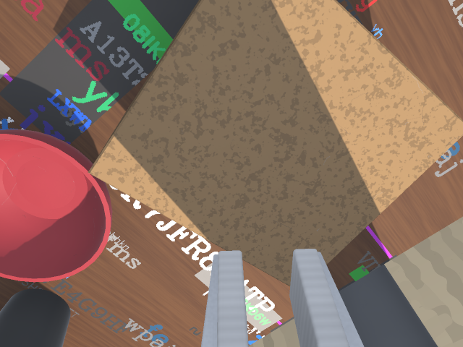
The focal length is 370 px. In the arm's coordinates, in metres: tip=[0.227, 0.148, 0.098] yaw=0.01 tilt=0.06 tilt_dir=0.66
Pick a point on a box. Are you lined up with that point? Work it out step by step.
Box: at (276, 130)
Going straight down, the gripper lands at: (241, 158)
Gap right in the image ≈ 0.015 m
Gap up in the image ≈ 0.013 m
Image right, in the arm's axes = (cos(yaw), sin(yaw)) = (cos(0.01), sin(0.01)) = (1.000, 0.010)
Image up, in the arm's axes = (-sin(yaw), cos(yaw)) = (-0.010, 1.000)
Move = gap right × image right + gap up × image up = 0.015 × (1.000, 0.010) + 0.013 × (-0.010, 1.000) = (0.015, 0.013) m
New position = tip + move = (0.227, 0.148) + (0.015, 0.013) = (0.242, 0.161) m
Distance to move = √(0.015² + 0.013²) = 0.01985 m
Lined up (within 0.02 m)? 0.01985 < 0.02, so yes
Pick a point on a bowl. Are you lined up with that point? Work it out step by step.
Bowl: at (48, 208)
Going straight down, the gripper lands at: (241, 158)
Gap right in the image ≈ -0.130 m
Gap up in the image ≈ -0.072 m
Image right, in the arm's axes = (cos(yaw), sin(yaw)) = (cos(0.01), sin(0.01)) = (1.000, 0.010)
Image up, in the arm's axes = (-sin(yaw), cos(yaw)) = (-0.010, 1.000)
Move = gap right × image right + gap up × image up = -0.130 × (1.000, 0.010) + (-0.072) × (-0.010, 1.000) = (-0.129, -0.073) m
New position = tip + move = (0.227, 0.148) + (-0.129, -0.073) = (0.098, 0.075) m
Distance to move = √((-0.129)² + (-0.073)²) = 0.148 m
Lined up (within 0.02 m)? 0.148 ≥ 0.02, so no
